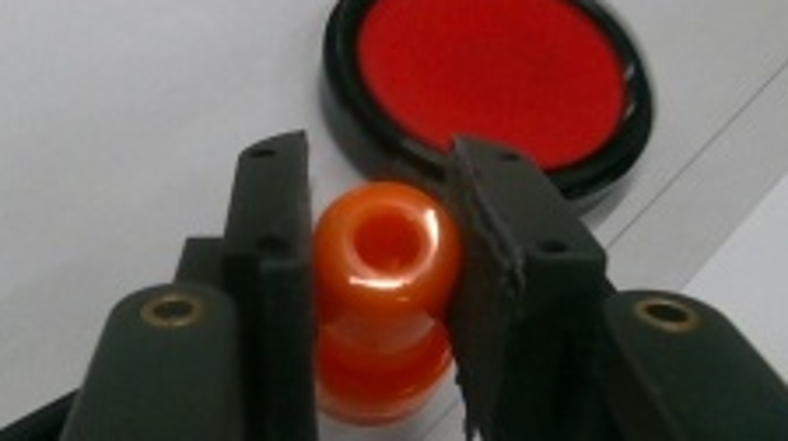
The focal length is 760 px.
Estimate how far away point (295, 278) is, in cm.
8.0
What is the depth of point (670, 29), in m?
0.185
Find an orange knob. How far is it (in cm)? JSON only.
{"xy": [383, 229], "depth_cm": 10.0}
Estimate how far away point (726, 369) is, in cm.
6.7
